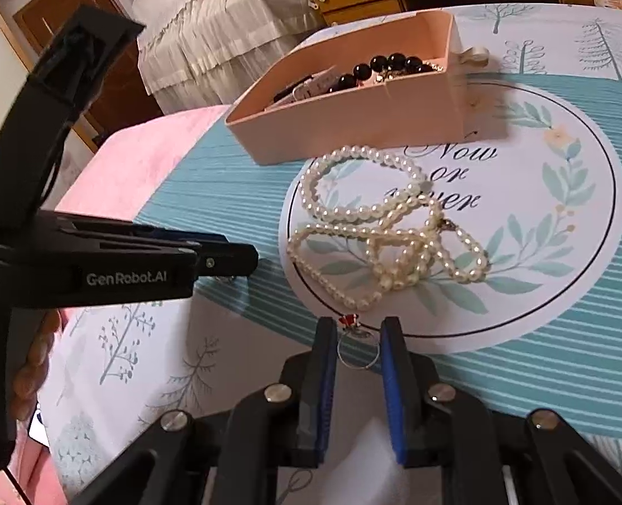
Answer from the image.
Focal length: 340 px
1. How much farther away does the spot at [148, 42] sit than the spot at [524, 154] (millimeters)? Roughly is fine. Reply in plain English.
The spot at [148, 42] sits 1572 millimetres further back.
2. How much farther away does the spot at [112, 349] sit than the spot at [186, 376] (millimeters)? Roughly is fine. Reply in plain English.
The spot at [112, 349] sits 56 millimetres further back.
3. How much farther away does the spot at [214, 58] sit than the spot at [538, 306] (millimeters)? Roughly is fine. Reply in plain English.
The spot at [214, 58] sits 1281 millimetres further back.
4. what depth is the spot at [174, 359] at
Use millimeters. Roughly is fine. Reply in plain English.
192 millimetres from the camera.
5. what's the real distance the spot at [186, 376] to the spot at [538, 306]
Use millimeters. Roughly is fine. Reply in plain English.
~181 millimetres
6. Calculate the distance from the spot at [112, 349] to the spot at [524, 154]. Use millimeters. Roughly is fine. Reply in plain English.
My estimate is 316 millimetres.
